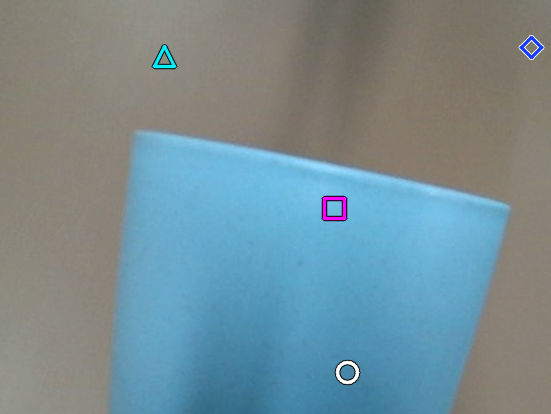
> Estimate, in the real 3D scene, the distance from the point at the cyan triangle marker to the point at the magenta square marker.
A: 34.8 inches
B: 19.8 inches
B
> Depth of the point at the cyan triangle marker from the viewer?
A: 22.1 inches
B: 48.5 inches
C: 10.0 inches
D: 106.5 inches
A
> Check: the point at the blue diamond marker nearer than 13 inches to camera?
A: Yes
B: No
B
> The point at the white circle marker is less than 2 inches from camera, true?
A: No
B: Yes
A
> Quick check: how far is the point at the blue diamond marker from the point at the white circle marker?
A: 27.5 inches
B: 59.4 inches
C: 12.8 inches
A
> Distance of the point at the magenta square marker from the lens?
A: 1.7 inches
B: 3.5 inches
B
